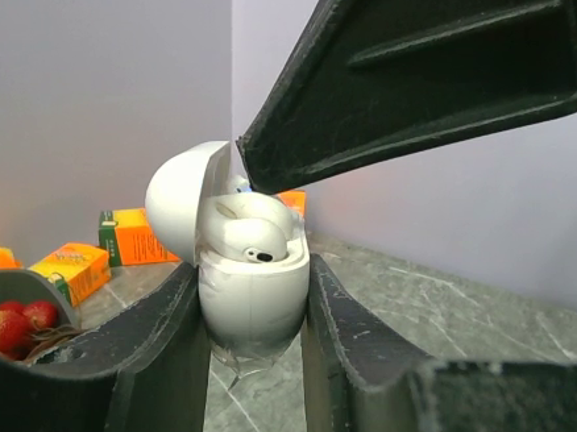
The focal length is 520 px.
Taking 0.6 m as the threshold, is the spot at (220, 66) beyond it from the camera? yes
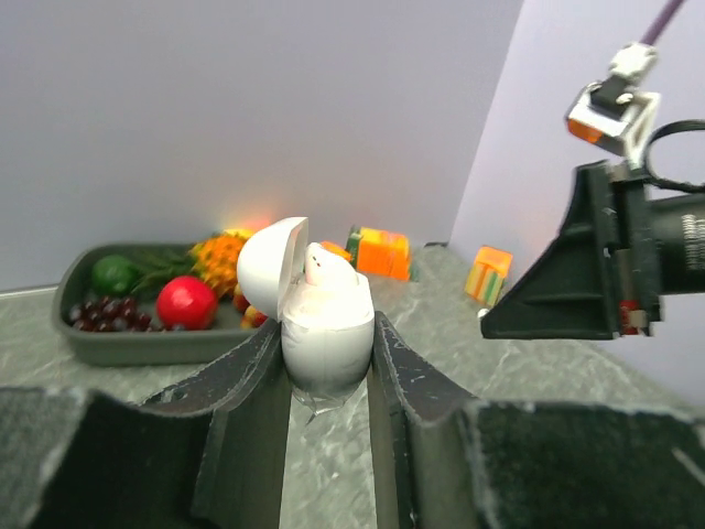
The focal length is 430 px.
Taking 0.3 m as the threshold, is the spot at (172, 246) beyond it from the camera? yes
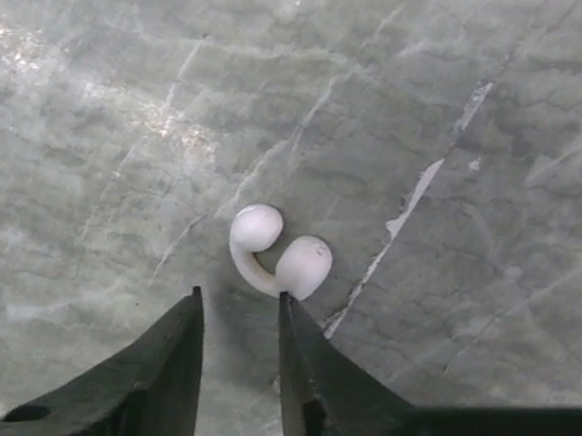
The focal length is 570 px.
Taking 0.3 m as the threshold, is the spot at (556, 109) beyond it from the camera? no
